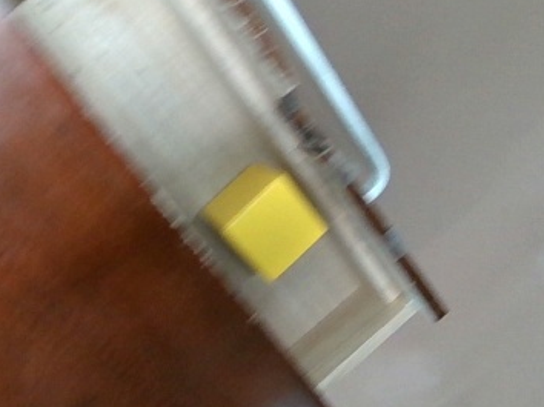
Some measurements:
Can you estimate how far the spot at column 386, row 311 is from the spot at column 26, row 31 in centimeters? 28.7
How far off is the spot at column 194, row 360 from whoever took this picture in centimeters? 31.9
Who's farther from the camera here, the spot at column 492, row 301 or the spot at column 386, row 311? spot at column 492, row 301
i need the depth for the spot at column 109, row 324
(in centimeters) 29.6
How far does the camera sit from the spot at column 26, row 31 in centimeters? 25.4
From where the camera sits, does the spot at column 527, row 14 lie nearer than the spot at column 194, row 330? (Y/N) N
Let me check the distance from the spot at column 492, row 301 to the spot at column 194, row 330. (in centimeters) 44.8
